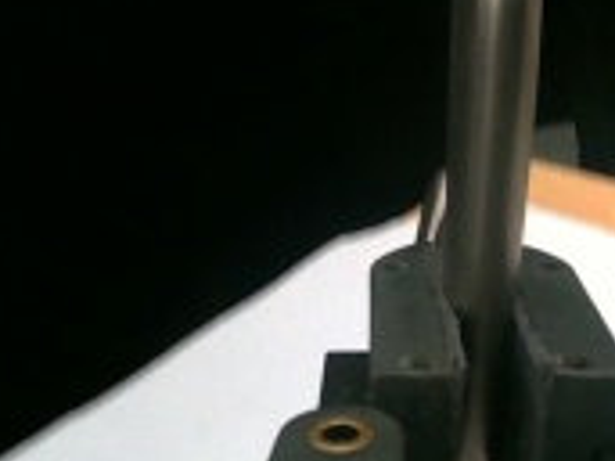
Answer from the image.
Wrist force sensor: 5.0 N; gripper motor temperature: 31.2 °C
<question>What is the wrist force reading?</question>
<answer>The wrist force sensor reads 5.0 N.</answer>
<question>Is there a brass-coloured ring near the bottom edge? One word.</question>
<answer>Yes</answer>
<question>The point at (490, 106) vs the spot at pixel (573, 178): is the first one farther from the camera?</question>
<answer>No.</answer>
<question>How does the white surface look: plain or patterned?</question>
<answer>Plain, no pattern</answer>
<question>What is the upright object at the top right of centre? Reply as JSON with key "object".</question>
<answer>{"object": "metal rod"}</answer>
